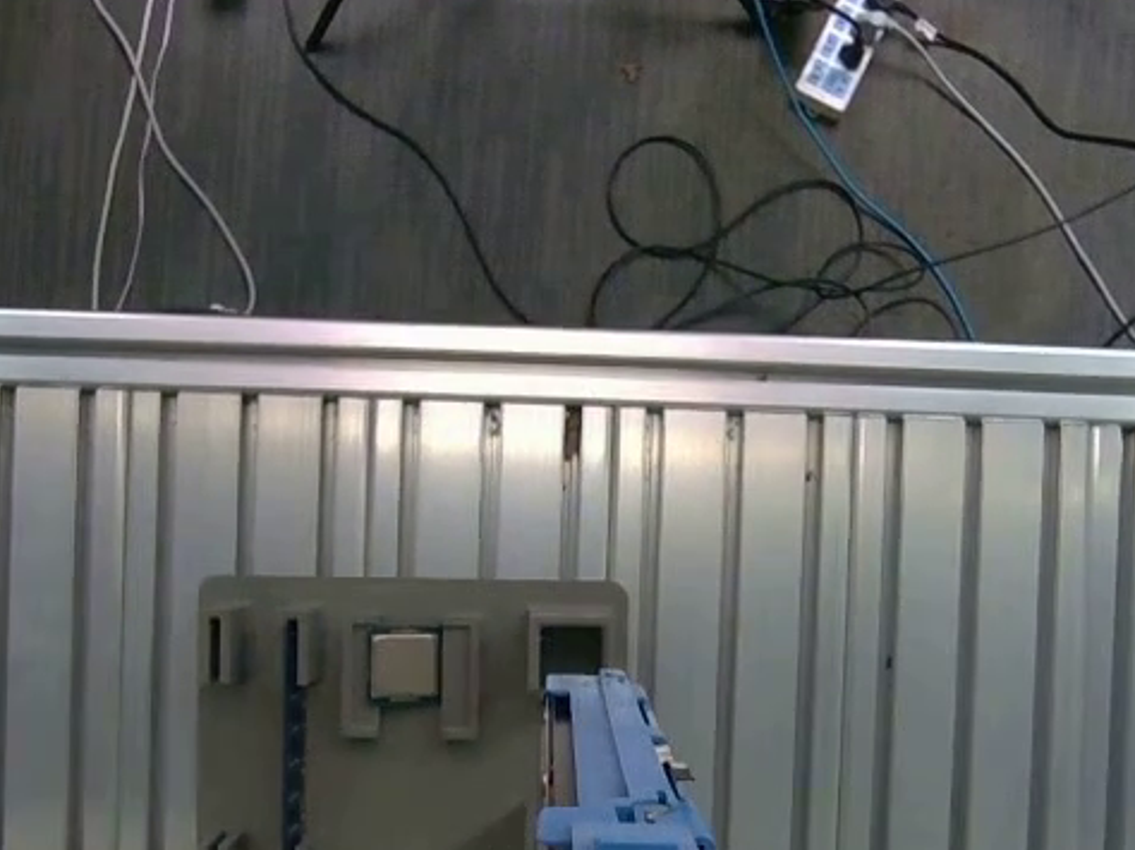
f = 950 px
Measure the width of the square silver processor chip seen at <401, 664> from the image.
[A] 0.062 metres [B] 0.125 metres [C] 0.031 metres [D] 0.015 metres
C
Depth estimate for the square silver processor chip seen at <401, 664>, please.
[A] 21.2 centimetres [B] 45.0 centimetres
B
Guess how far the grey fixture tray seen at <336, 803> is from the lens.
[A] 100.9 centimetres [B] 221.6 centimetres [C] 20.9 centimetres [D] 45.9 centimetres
D
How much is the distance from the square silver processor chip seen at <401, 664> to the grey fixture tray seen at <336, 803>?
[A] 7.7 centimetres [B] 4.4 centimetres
A
